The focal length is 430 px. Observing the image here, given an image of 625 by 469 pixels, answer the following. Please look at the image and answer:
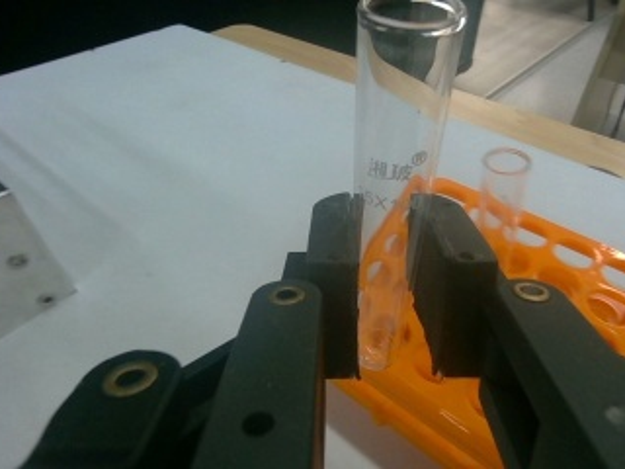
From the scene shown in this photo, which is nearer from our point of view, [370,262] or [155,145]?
[370,262]

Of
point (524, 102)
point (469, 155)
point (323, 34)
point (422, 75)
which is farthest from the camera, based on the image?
point (524, 102)

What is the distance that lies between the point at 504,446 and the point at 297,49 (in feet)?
1.864

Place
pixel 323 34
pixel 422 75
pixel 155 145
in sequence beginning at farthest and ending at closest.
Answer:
pixel 323 34 > pixel 155 145 > pixel 422 75

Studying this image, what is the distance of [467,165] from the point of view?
0.331 metres

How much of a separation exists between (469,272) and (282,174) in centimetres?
26.7

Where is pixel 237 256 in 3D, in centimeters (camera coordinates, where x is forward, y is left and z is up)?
(27.0, 4.6, -1.4)

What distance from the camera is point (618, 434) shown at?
0.043 metres

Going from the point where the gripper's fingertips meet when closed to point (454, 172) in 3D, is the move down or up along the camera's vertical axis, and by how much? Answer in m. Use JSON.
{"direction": "up", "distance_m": 0.055}

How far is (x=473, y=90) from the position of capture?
6.256 ft

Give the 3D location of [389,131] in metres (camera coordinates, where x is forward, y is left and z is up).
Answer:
(0.069, -0.013, 0.017)

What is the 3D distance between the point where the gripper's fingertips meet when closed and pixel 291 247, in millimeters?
166

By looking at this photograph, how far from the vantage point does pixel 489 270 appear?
0.242 ft

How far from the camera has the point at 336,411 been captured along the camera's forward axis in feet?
0.637

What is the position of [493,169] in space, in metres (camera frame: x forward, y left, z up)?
(0.132, -0.058, 0.021)

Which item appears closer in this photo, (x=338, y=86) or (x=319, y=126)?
(x=319, y=126)

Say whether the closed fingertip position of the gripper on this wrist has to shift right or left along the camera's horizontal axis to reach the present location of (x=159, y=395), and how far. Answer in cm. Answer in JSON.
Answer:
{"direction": "left", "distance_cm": 3.9}

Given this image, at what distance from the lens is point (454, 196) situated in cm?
23.0

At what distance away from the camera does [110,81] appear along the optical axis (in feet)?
1.520

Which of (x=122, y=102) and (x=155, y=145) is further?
(x=122, y=102)

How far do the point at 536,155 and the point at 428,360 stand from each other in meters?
0.257

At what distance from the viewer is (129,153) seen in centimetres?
36.1

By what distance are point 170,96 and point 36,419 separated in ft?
1.045

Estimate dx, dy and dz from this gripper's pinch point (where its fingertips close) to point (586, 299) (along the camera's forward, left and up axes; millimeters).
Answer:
(60, -98, -22)

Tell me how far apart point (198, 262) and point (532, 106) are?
1938mm

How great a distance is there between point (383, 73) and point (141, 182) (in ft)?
0.984

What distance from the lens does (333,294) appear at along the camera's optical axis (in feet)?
0.257
